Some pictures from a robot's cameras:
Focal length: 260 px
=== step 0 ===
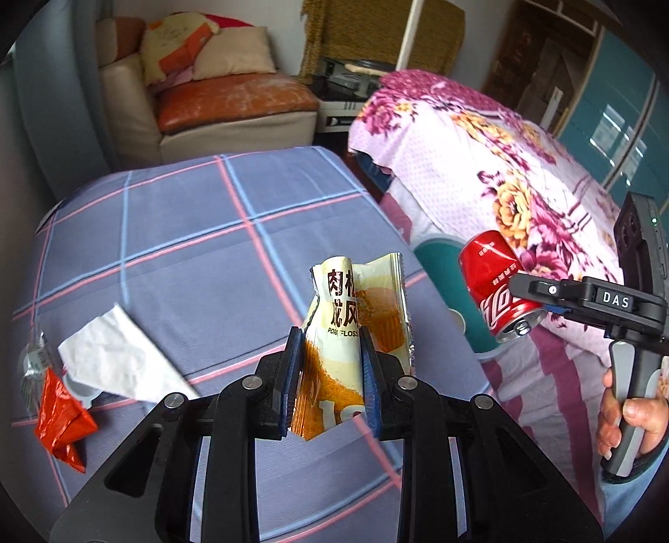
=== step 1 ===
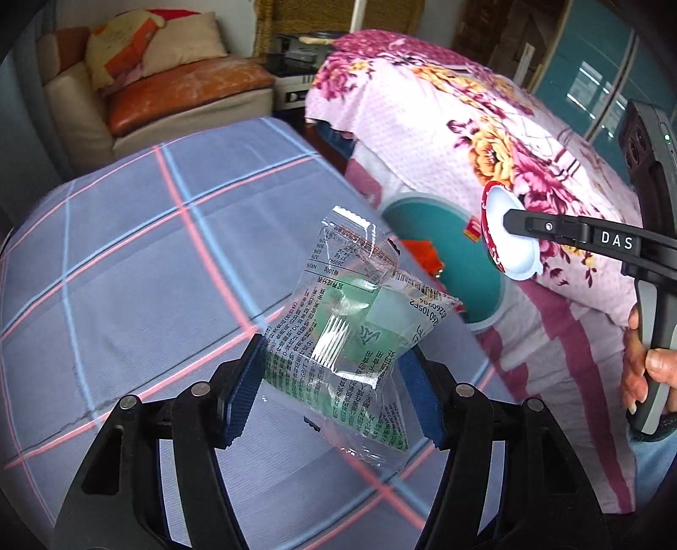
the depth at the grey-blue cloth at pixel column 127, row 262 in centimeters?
In camera coordinates, the grey-blue cloth at pixel column 127, row 262 has a depth of 19.5 centimeters.
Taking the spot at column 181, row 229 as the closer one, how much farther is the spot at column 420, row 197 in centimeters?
The depth of the spot at column 420, row 197 exceeds that of the spot at column 181, row 229 by 16.5 centimeters.
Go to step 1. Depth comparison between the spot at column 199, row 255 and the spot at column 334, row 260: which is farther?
Of the spot at column 199, row 255 and the spot at column 334, row 260, the more remote from the camera is the spot at column 199, row 255.
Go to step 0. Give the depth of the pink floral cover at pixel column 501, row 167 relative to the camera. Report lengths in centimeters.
Along the camera's viewing axis, the pink floral cover at pixel column 501, row 167 is 39.7 centimeters out.
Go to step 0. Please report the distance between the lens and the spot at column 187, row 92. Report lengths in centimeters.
The spot at column 187, row 92 has a depth from the camera of 75.4 centimeters.
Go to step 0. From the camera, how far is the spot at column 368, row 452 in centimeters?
The spot at column 368, row 452 is at a depth of 17.7 centimeters.
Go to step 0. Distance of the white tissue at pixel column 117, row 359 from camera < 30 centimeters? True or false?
true
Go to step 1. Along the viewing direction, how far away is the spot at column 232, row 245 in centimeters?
The distance between the camera and the spot at column 232, row 245 comes out to 22.3 centimeters.
